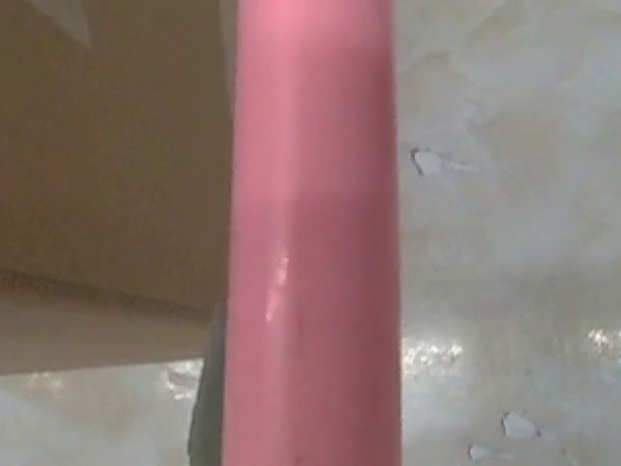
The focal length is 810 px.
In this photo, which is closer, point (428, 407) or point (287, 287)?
point (287, 287)

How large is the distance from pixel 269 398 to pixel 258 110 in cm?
2.1

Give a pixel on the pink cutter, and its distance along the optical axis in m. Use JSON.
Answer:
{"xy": [310, 168], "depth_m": 0.058}

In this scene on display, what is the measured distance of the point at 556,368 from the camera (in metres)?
0.21

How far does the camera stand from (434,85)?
225mm

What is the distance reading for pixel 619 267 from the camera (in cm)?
20.6

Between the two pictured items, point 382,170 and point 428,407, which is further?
point 428,407

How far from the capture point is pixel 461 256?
0.22m

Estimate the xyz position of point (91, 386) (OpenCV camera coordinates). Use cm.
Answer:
(-6.5, 4.6, 23.7)

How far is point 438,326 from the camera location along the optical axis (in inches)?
8.46

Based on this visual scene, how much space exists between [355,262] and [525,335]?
162 mm

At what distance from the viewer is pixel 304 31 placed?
0.195ft

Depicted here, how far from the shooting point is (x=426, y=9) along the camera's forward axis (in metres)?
0.23

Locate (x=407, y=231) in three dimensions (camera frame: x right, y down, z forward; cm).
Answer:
(2.6, 0.0, 22.1)

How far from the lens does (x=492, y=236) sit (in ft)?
0.70
